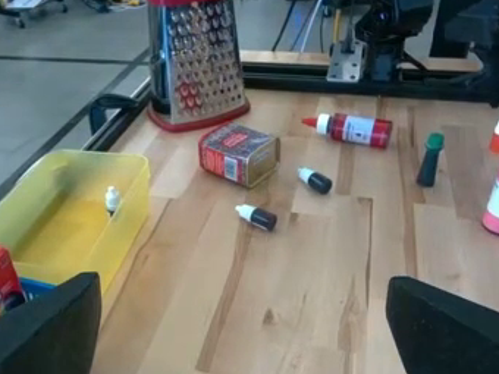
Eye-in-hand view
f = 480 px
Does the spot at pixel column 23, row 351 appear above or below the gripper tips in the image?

Below

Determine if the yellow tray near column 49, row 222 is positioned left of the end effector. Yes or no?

Yes

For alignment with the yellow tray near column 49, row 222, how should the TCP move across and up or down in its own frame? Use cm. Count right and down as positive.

-16.9, 12.1

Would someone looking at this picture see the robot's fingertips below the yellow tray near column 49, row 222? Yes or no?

Yes

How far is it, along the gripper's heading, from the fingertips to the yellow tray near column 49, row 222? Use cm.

35.9

